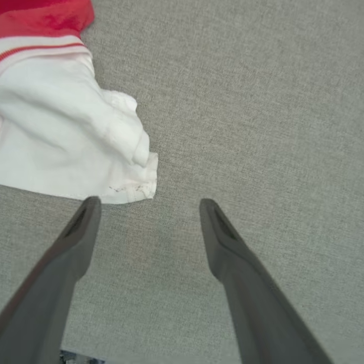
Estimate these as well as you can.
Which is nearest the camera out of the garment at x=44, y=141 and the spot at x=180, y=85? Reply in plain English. For the garment at x=44, y=141 versus the spot at x=180, y=85, closer to the camera is the garment at x=44, y=141.
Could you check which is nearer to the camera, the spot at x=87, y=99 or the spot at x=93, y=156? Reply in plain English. Between the spot at x=93, y=156 and the spot at x=87, y=99, the nearer to the camera turns out to be the spot at x=87, y=99.
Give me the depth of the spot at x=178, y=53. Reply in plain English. The spot at x=178, y=53 is at a depth of 17.5 cm.
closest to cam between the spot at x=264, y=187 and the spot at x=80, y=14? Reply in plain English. Of the spot at x=80, y=14 and the spot at x=264, y=187, the one nearer the lens is the spot at x=80, y=14.
